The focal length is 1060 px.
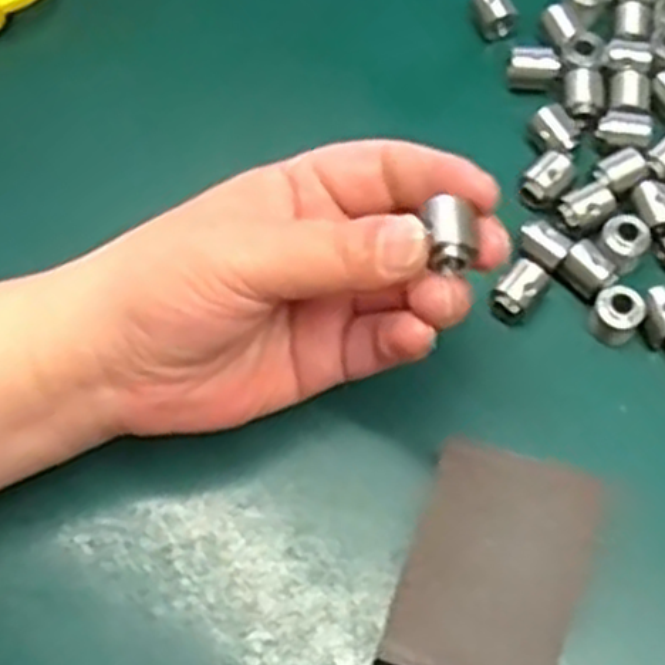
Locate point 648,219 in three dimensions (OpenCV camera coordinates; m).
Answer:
(0.111, -0.040, 0.364)

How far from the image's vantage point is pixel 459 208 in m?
0.281

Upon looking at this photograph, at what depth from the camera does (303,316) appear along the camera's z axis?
0.317 metres

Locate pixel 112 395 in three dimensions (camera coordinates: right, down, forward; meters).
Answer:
(-0.062, 0.018, 0.308)

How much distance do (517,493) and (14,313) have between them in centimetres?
15.3

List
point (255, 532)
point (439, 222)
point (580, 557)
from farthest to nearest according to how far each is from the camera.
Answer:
point (255, 532), point (580, 557), point (439, 222)

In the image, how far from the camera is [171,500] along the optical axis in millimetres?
344

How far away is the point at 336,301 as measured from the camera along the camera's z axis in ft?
1.031

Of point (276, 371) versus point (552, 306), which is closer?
point (276, 371)

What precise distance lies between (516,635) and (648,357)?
113 mm

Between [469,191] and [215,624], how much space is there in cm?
15.2

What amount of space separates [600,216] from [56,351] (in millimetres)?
187

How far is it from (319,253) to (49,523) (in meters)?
0.132

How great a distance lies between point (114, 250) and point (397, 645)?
0.445 ft

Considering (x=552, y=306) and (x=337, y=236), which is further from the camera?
(x=552, y=306)

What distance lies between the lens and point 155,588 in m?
0.333

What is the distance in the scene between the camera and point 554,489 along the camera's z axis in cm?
31.2

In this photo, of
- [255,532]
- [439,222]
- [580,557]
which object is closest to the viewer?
[439,222]

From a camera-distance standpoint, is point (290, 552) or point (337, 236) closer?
point (337, 236)

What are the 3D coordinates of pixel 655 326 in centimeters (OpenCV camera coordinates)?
(10.8, -0.2, 34.8)

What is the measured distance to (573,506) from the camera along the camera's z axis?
0.310 meters

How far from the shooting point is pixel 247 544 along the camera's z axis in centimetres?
33.8

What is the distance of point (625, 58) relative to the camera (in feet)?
1.277
